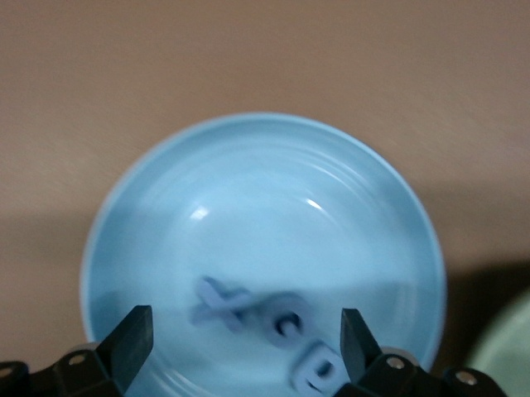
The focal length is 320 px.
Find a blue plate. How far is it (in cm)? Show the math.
Position in the image: (269, 204)
Endpoints: (84, 255), (440, 255)
Span in pixels = 440 - 84 = 356 px
Actual span: about 19.3 cm
Depth = focal length * actual span / span in pixels = 320 * 19.3 / 356 = 17.3 cm
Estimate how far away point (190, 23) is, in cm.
19.3
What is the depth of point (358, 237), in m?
0.190
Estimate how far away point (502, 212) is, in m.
0.199
